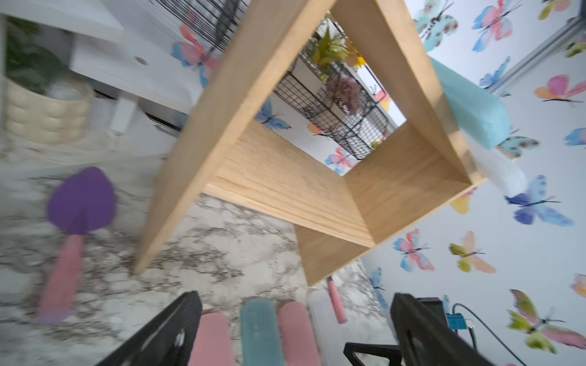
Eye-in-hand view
Lining my fingers up with the purple trowel takes a sideways move of 32 centimeters left.
The forward offset of the purple trowel from the gripper's fingertips along the approach axis is 20 centimeters.
